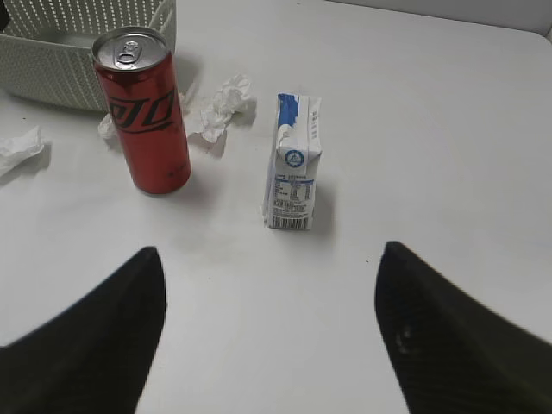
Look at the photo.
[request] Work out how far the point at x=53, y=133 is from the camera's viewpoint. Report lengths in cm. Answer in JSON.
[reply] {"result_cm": 43.4}
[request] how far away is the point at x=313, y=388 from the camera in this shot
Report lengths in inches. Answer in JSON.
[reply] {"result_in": 11.7}
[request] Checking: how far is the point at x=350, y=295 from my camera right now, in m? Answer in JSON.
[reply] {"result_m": 0.342}
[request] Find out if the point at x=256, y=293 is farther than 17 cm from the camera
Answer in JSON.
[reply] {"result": true}
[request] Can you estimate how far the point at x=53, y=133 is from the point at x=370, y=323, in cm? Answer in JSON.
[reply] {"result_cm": 35.7}
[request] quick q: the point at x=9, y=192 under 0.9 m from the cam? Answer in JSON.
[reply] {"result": true}
